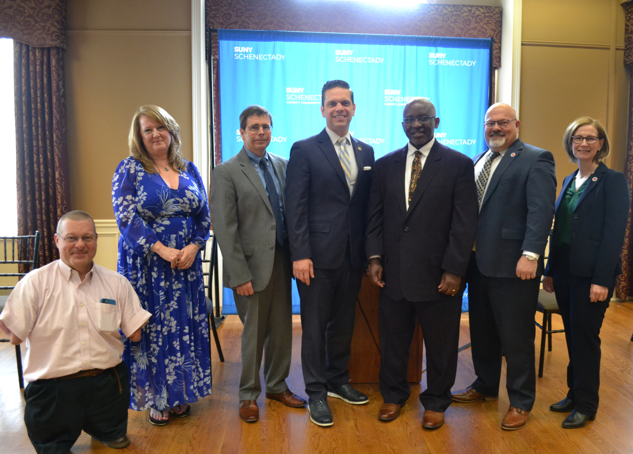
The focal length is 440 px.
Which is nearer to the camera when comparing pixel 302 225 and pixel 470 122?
pixel 302 225

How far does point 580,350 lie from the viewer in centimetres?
226

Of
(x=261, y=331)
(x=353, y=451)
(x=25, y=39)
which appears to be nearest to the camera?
(x=353, y=451)

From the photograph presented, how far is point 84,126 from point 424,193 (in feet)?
11.9

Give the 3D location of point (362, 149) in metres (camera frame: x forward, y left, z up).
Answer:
(2.43, -0.25, 0.43)

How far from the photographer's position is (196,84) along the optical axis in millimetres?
4289

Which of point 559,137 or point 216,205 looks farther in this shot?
point 559,137

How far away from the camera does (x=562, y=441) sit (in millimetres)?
2109

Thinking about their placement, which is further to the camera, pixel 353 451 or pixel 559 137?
pixel 559 137

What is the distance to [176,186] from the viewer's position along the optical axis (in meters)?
2.28

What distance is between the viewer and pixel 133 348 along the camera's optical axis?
2.21 meters

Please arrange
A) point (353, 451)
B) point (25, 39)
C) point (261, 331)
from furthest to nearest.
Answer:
point (25, 39) → point (261, 331) → point (353, 451)

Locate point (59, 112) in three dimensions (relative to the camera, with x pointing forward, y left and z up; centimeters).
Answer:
(416, 242, 108)

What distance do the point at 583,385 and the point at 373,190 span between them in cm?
147

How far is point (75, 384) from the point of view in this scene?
1.97m

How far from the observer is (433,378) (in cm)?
227

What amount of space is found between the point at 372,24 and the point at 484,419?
3.78m

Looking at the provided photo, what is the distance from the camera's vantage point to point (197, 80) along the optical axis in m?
4.29

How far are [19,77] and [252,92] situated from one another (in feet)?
7.03

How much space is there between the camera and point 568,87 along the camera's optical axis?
4.70 m

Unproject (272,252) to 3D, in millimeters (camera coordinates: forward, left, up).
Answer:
(2309, 229, -134)

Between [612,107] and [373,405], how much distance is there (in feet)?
14.2

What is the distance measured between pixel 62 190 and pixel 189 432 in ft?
9.74
